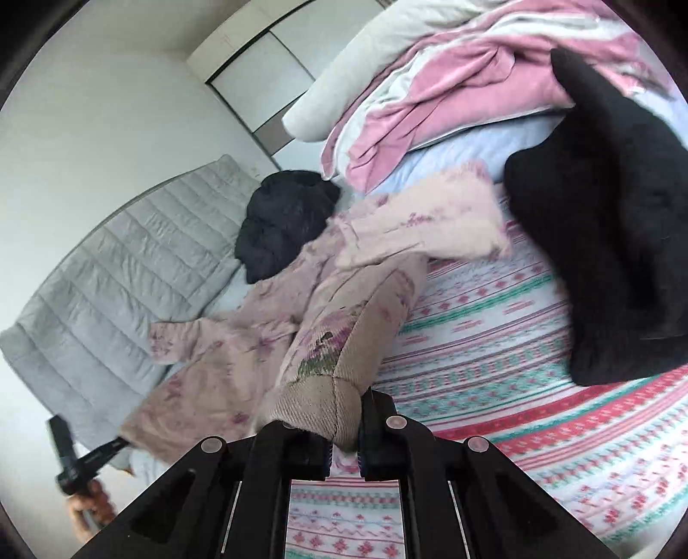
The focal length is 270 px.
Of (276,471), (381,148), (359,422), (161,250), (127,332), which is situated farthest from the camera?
(161,250)

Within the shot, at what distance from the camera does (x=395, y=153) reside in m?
0.437

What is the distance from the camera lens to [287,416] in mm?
84

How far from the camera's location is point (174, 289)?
0.893m

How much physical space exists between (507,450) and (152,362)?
3.158 feet

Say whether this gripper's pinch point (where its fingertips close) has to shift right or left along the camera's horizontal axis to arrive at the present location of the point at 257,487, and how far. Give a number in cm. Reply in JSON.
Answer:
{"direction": "left", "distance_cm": 2.2}

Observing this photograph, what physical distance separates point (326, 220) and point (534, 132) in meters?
0.721

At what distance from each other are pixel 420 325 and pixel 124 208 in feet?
4.156

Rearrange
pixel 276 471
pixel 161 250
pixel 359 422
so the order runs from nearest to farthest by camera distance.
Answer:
pixel 276 471
pixel 359 422
pixel 161 250

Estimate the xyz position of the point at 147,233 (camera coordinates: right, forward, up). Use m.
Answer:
(-0.856, 0.889, 0.274)

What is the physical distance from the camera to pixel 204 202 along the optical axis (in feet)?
4.038

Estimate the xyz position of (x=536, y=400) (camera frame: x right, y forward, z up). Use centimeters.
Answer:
(16.5, 17.1, -8.9)

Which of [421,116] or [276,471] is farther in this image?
[421,116]

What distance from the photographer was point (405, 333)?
330 millimetres

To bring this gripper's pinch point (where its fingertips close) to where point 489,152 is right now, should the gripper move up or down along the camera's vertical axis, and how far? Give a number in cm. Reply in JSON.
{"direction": "up", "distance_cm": 26.9}

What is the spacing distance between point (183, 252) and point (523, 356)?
121.1cm

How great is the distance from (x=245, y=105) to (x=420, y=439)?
263.5 centimetres

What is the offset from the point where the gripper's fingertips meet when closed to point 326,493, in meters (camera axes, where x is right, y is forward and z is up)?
(-0.020, 0.088, -0.166)

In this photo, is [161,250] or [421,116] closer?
[421,116]

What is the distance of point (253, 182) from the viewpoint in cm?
166.5

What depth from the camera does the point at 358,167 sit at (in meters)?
0.482

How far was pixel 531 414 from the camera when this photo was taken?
166mm

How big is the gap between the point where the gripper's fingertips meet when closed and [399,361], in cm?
19.1

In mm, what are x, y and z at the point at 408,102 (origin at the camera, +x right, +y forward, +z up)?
(106, 343, 321)

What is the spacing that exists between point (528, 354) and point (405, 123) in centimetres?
40.0

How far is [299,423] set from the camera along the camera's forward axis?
82 mm

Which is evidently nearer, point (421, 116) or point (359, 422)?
point (359, 422)
